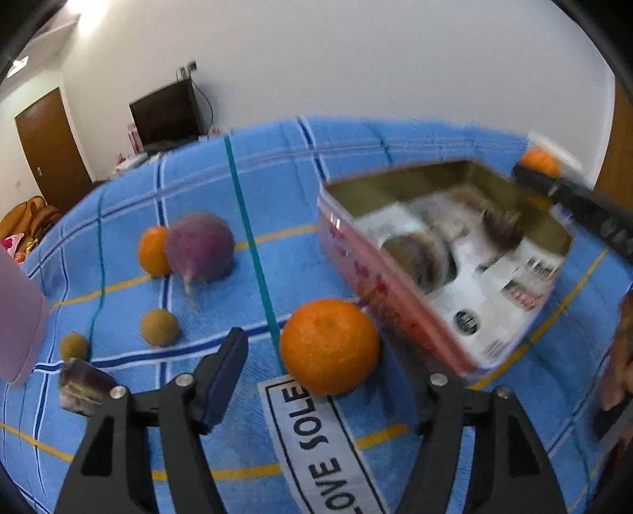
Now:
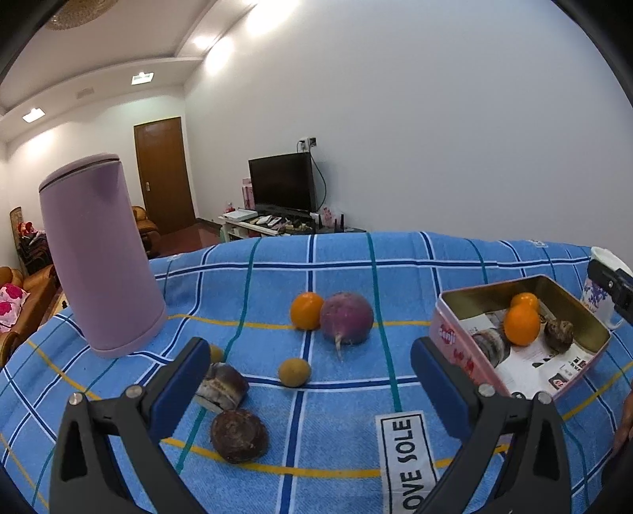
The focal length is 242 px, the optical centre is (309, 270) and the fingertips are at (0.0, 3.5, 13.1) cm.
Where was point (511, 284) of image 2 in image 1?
[428, 167]
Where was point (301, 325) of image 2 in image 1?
[153, 271]
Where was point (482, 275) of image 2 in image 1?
[386, 159]
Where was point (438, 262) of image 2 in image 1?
[322, 150]
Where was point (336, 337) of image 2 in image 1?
[184, 279]
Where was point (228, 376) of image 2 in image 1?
[81, 374]
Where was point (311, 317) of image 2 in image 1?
[161, 258]
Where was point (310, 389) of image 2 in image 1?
[173, 357]
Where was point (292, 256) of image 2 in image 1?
[139, 190]
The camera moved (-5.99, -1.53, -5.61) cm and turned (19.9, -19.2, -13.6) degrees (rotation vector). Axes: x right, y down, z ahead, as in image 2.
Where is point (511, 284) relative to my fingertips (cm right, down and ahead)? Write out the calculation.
Same point in image 1: (428, 167)
Lens distortion: too large to triangulate
Estimated depth ≈ 21.5 cm
Right of the camera ≈ 24.2 cm
Down from the camera ≈ 1.7 cm
Offset = (right, down, depth) - fingertips = (24.2, 1.7, 21.5) - (0.0, 3.5, 13.1) = (24.2, -1.8, 8.4) cm
If I closed now, would that point be between the fingertips? no
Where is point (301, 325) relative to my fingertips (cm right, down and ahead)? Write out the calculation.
Same point in image 1: (153, 271)
Lens distortion: too large to triangulate
Estimated depth ≈ 24.8 cm
Right of the camera = (x - centre x) × depth / focal length = (301 - 309) × 24.8 / 242 = -0.8 cm
Down from the camera = (y - centre y) × depth / focal length = (325 - 270) × 24.8 / 242 = 5.6 cm
Offset = (right, down, depth) - fingertips = (-0.8, 5.6, 24.8) - (0.0, 3.5, 13.1) = (-0.8, 2.1, 11.7) cm
If I closed now, would that point be between the fingertips? no
